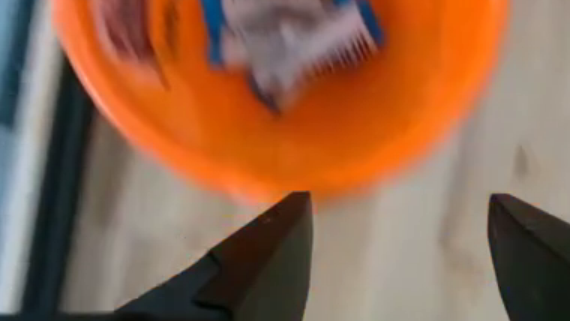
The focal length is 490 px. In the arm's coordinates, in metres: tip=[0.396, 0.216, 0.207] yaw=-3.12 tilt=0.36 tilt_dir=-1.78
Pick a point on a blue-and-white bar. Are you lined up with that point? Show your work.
Blue-and-white bar: at (282, 24)
Going straight down, the gripper lands at: (369, 179)
Error right in the image ≈ -0.040 m
Error up in the image ≈ 0.081 m
Image right, in the arm's axes = (cos(yaw), sin(yaw)) = (cos(-3.12), sin(-3.12)) = (-1.000, -0.022)
Image up, in the arm's axes = (-sin(yaw), cos(yaw)) = (0.022, -1.000)
Move = error right · image right + error up · image up = -0.040 · (-1.000, -0.022) + 0.081 · (0.022, -1.000) = (0.042, -0.080) m
New position = tip + move = (0.396, 0.216) + (0.042, -0.080) = (0.438, 0.136) m
Length of the move = √(0.042² + (-0.080)²) = 0.090 m
Lined up (within 0.02 m)? 0.090 ≥ 0.02, so no
